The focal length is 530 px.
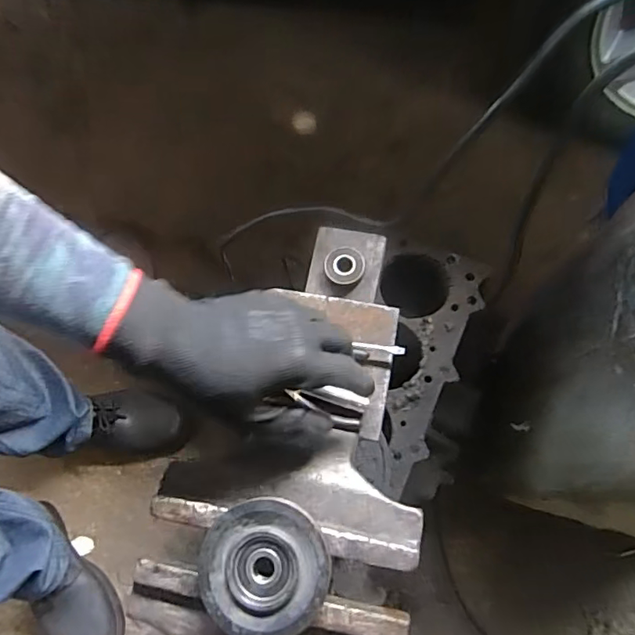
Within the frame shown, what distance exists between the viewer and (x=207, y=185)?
4.070ft

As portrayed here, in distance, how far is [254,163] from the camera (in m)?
1.216

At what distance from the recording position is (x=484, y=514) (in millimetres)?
885

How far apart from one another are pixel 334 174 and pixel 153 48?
0.594 meters

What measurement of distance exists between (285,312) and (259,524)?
149mm

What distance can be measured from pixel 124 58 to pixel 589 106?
3.538ft

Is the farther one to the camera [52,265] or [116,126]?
[116,126]

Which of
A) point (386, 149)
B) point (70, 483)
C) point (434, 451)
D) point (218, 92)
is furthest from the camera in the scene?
point (218, 92)

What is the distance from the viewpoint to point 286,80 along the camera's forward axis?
1.325 meters

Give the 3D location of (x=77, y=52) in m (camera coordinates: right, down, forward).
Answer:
(-0.619, -0.685, 1.332)

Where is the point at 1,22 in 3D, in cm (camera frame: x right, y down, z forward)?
(-86.1, -80.7, 140.7)

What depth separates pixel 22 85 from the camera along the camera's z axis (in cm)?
139.1

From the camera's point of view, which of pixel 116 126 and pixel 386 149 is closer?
pixel 386 149

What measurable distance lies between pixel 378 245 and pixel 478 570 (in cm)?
63.1

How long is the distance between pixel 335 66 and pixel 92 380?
94.8 centimetres

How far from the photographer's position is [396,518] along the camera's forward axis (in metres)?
0.393

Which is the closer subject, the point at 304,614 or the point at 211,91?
the point at 304,614

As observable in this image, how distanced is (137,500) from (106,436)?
0.436ft

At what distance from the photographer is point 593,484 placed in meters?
0.489

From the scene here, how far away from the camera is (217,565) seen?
0.363m

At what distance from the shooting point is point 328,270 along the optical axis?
0.525 meters

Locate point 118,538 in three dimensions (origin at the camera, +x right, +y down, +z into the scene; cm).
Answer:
(-34.9, 38.5, 92.4)

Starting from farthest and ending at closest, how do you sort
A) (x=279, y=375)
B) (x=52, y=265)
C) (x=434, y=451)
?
(x=434, y=451)
(x=279, y=375)
(x=52, y=265)
